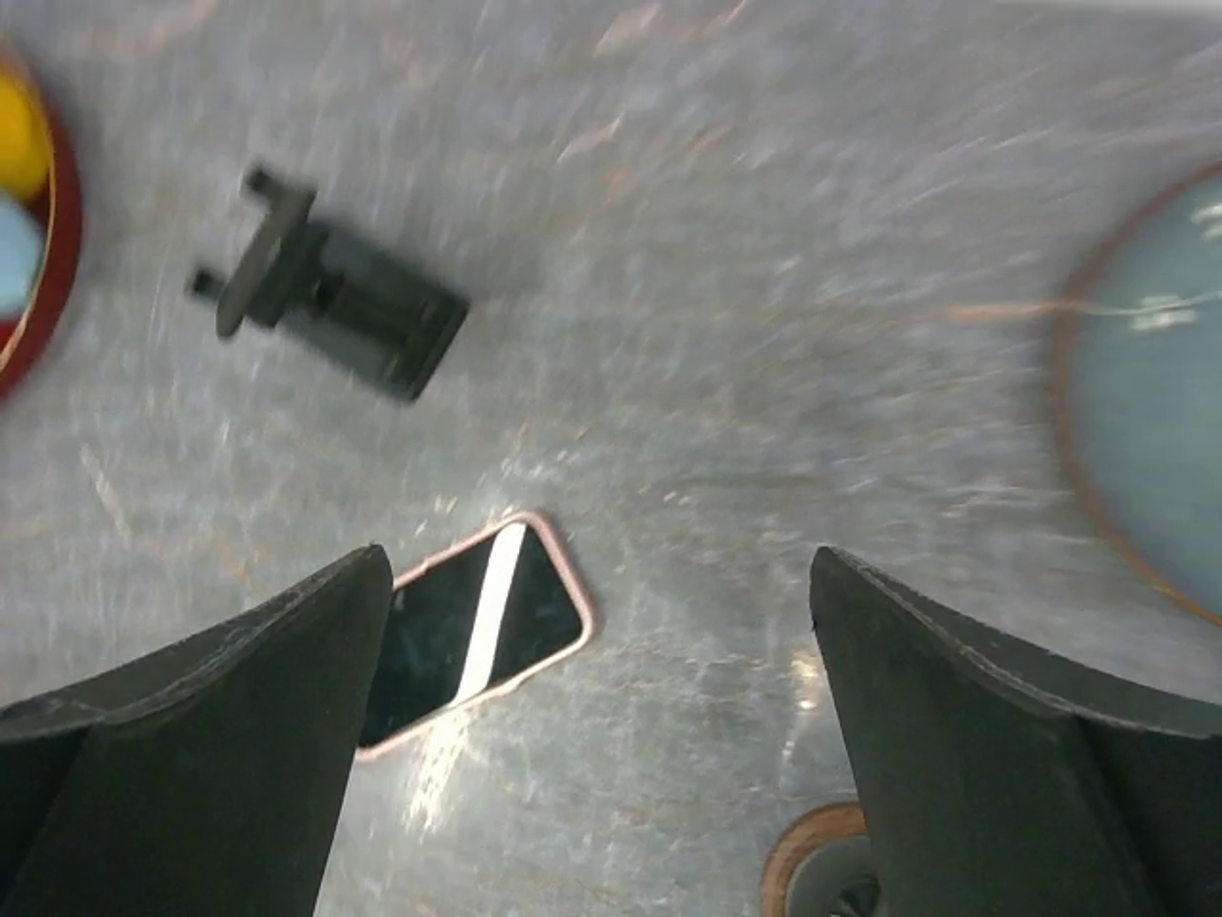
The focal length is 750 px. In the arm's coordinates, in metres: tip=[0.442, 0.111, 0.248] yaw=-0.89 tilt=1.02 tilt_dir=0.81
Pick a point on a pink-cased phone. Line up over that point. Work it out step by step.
Pink-cased phone: pixel (531, 520)
Going straight down, the gripper lands at: (694, 563)
Gap right in the image ≈ -0.081 m
Gap up in the image ≈ 0.022 m
Image right, in the arm's axes = (cos(yaw), sin(yaw)) = (cos(-0.89), sin(-0.89)) = (0.629, -0.777)
Image up, in the arm's axes = (-sin(yaw), cos(yaw)) = (0.777, 0.629)
Move = gap right · image right + gap up · image up = -0.081 · (0.629, -0.777) + 0.022 · (0.777, 0.629) = (-0.034, 0.077) m
Goal = tip + move = (0.442, 0.111) + (-0.034, 0.077) = (0.408, 0.188) m
Distance to move = √((-0.034)² + 0.077²) = 0.084 m
Lined up before moving (within 0.02 m)? 0.084 ≥ 0.02, so no
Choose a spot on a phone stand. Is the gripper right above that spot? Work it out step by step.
Phone stand: pixel (384, 319)
Going straight down, the gripper lands at: (694, 563)
Gap right in the image ≈ -0.141 m
Gap up in the image ≈ 0.117 m
Image right, in the arm's axes = (cos(yaw), sin(yaw)) = (cos(-0.89), sin(-0.89)) = (0.629, -0.777)
Image up, in the arm's axes = (-sin(yaw), cos(yaw)) = (0.777, 0.629)
Move = gap right · image right + gap up · image up = -0.141 · (0.629, -0.777) + 0.117 · (0.777, 0.629) = (0.002, 0.183) m
Goal = tip + move = (0.442, 0.111) + (0.002, 0.183) = (0.444, 0.294) m
Distance to move = √(0.002² + 0.183²) = 0.183 m
Lined up (within 0.02 m)? 0.183 ≥ 0.02, so no
